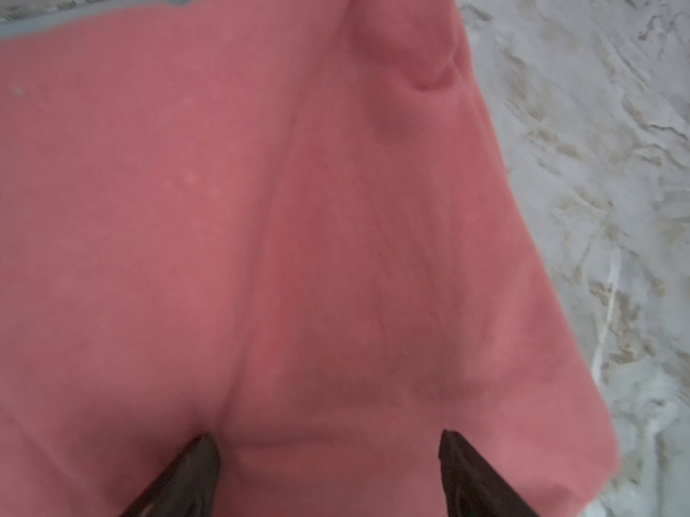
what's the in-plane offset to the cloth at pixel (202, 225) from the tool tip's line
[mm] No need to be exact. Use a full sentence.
The sideways and vertical offset from the gripper's axis to the cloth is 35 millimetres to the left and 58 millimetres up.
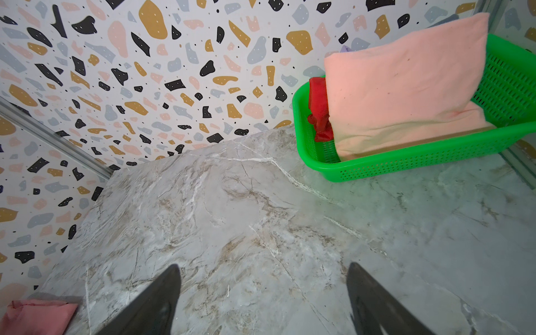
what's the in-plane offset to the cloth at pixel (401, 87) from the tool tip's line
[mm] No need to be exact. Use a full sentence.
The sideways and vertical offset from the gripper's axis to the cloth at pixel (401, 87) is 220 millimetres to the right and 56 millimetres up.
